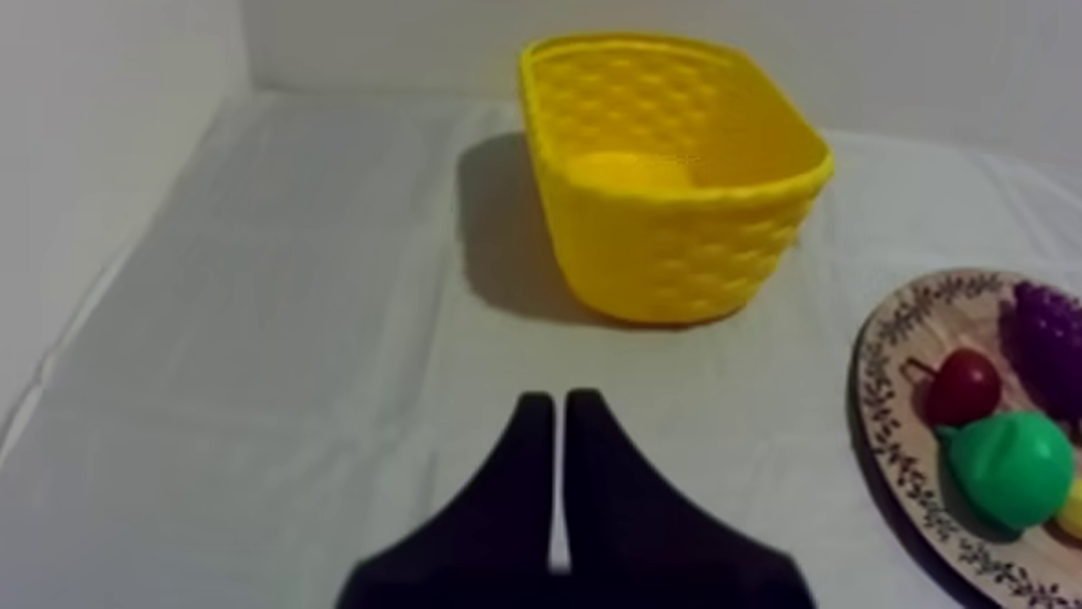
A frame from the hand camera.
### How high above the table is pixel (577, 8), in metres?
Measured up from the table, pixel (577, 8) is at 0.095 m.

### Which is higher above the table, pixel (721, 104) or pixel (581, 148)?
Of pixel (721, 104) and pixel (581, 148), pixel (721, 104) is higher.

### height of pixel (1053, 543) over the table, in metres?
Relative to the table, the height of pixel (1053, 543) is 0.000 m.

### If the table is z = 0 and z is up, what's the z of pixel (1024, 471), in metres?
Relative to the table, the height of pixel (1024, 471) is 0.056 m.

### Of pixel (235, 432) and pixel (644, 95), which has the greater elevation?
The one that's higher is pixel (644, 95).

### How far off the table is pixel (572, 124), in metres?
Measured up from the table, pixel (572, 124) is at 0.038 m.

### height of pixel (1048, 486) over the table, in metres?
Relative to the table, the height of pixel (1048, 486) is 0.054 m.

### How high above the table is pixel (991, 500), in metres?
Measured up from the table, pixel (991, 500) is at 0.032 m.

